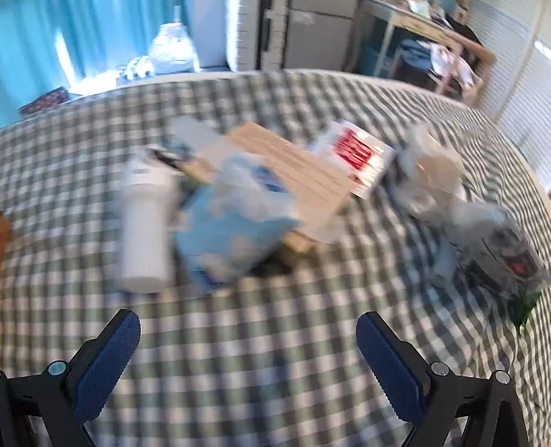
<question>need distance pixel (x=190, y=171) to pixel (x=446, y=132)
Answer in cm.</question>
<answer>29</answer>
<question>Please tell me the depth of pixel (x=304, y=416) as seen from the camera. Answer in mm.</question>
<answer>122</answer>
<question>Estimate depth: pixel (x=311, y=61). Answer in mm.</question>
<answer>1369</answer>
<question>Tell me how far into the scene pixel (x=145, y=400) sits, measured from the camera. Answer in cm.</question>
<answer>11</answer>
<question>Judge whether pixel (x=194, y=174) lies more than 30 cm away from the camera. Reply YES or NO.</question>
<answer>NO</answer>
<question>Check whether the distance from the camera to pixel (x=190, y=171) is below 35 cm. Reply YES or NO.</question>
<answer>YES</answer>
